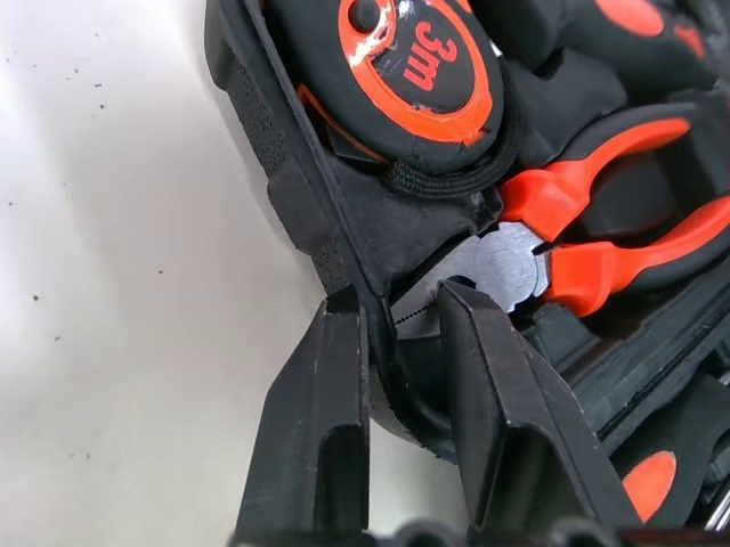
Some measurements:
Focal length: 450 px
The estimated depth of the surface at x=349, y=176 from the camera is 3.9 in.
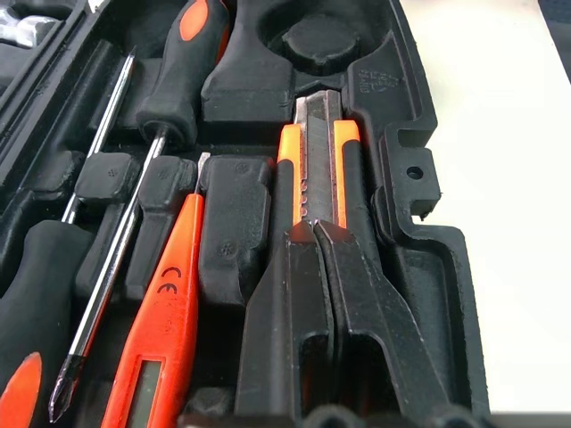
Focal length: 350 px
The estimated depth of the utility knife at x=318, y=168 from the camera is 4.6 in.
